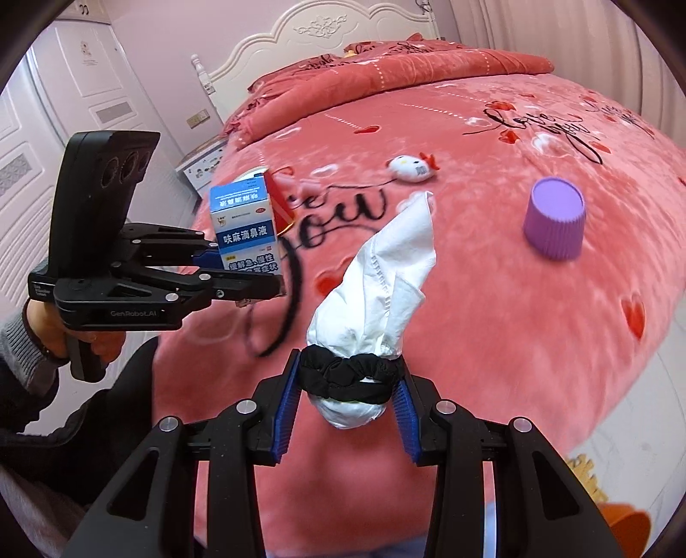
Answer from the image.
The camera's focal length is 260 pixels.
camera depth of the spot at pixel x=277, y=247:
162 millimetres
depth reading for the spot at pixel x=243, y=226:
148 millimetres
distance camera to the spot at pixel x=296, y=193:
385 millimetres
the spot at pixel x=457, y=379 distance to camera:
162 millimetres
